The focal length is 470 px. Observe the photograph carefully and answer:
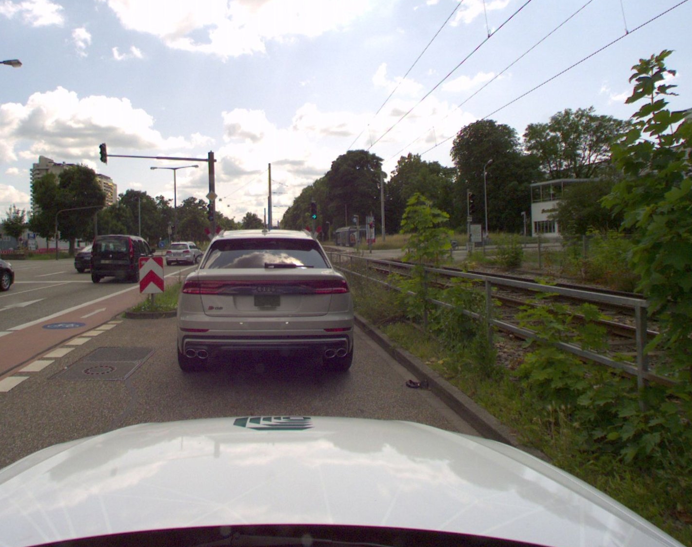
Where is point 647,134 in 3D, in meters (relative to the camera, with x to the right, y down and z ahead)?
(1.79, -0.85, 3.20)

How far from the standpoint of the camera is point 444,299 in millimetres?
6017

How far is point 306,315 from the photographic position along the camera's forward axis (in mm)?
4798

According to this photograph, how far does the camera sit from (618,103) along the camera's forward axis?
3380 millimetres

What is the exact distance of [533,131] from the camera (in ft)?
246

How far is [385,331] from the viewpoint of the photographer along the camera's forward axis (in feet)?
25.1

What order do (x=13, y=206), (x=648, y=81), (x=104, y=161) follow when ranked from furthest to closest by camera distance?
(x=13, y=206), (x=104, y=161), (x=648, y=81)

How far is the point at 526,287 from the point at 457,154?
73.8 m

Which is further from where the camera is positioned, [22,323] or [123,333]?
[22,323]

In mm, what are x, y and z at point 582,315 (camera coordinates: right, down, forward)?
(1677, 290, 3861)

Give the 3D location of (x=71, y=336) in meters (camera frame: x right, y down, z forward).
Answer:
(-4.33, 0.99, 6.90)

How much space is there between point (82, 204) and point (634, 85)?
62994 millimetres

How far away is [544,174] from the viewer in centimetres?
8538

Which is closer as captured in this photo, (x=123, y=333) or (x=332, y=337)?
(x=332, y=337)

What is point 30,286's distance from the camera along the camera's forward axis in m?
15.3

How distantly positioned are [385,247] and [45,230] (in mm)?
49259

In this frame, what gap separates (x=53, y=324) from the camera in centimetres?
804

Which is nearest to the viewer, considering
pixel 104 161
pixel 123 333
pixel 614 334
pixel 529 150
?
pixel 123 333

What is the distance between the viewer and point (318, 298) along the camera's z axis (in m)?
4.88

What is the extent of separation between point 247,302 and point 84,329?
4815 millimetres

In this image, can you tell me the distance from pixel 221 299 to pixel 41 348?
3.37 metres

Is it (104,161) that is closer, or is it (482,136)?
(104,161)

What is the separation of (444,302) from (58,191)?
6049 centimetres
